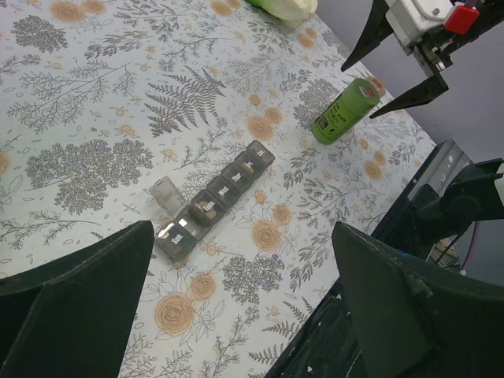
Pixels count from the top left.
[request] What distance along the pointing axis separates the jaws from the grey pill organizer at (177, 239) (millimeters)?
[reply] Around 88 millimeters to go.
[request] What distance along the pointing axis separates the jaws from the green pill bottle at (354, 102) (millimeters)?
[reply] Around 300 millimeters to go.
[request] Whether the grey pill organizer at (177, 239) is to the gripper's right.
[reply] Nope.
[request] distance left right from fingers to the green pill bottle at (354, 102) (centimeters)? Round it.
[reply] Roughly 16 centimeters right for the green pill bottle at (354, 102).
